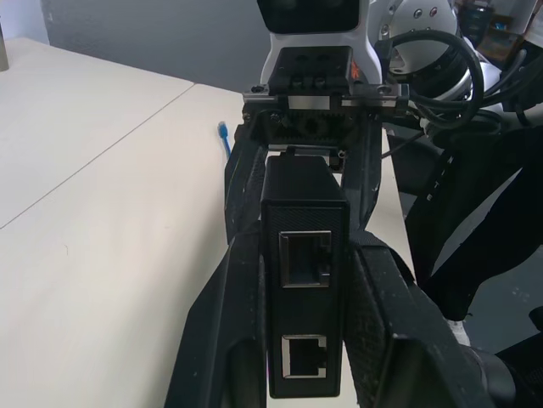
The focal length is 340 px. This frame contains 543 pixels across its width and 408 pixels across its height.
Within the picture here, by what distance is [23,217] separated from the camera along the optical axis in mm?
293

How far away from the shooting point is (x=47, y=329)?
222 millimetres

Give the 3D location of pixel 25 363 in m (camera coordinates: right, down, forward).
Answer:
(-0.151, 0.097, 0.204)

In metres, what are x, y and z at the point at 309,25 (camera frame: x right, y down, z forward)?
(0.016, -0.075, 0.139)

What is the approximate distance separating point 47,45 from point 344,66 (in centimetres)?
73.9

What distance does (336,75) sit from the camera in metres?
0.134

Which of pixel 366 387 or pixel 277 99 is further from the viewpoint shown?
pixel 277 99

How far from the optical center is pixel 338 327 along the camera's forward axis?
7.9cm

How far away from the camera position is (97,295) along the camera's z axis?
0.249 meters

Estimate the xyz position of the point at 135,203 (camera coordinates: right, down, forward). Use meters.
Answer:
(-0.135, -0.002, 0.333)

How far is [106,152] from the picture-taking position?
0.393 m

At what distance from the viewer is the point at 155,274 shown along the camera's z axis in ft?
0.898

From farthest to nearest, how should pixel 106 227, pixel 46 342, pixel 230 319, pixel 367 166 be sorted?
pixel 106 227
pixel 46 342
pixel 367 166
pixel 230 319

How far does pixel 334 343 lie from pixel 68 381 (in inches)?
7.79

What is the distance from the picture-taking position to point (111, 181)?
1.157 feet

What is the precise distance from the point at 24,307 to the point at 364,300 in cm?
25.6

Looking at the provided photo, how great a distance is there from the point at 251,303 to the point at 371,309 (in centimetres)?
2.2

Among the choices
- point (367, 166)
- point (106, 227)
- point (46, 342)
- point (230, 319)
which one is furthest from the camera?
point (106, 227)

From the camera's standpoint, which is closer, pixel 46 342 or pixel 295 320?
pixel 295 320

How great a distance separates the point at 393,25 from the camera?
0.230 meters

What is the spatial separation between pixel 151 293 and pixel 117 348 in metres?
0.047

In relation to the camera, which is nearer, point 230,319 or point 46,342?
point 230,319
